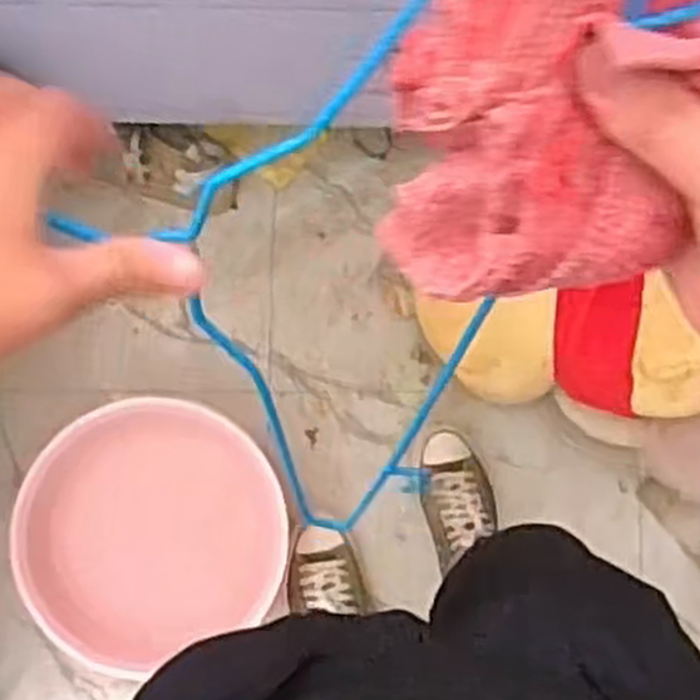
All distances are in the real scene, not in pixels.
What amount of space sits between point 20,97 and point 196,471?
992 mm

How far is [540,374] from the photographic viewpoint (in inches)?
51.09

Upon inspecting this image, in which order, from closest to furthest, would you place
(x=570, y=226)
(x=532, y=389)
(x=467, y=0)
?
(x=467, y=0)
(x=570, y=226)
(x=532, y=389)

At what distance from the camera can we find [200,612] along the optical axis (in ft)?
4.33

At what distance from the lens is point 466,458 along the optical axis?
54.79 inches

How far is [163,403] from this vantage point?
1.31 meters

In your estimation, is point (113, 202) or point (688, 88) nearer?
point (688, 88)

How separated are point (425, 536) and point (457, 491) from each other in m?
0.10

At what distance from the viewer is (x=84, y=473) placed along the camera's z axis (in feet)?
4.29

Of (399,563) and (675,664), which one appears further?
(399,563)

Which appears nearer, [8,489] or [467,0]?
[467,0]

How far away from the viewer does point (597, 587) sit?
2.483ft

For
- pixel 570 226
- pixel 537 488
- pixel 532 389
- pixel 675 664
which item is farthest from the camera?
pixel 537 488

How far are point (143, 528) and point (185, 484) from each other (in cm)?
8.3

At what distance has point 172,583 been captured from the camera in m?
1.32

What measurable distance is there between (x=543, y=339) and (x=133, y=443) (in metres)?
0.56

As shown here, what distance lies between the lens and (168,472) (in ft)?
4.33

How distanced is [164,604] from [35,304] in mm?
1072

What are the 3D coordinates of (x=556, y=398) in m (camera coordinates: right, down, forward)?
(0.287, 0.067, 1.385)

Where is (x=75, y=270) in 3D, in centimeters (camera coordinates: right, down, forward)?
(-9.8, -2.8, 34.0)

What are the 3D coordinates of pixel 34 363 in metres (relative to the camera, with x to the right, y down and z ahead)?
(-0.455, 0.019, 1.374)

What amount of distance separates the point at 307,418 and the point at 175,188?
0.39 meters

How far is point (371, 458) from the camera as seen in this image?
1.40 m
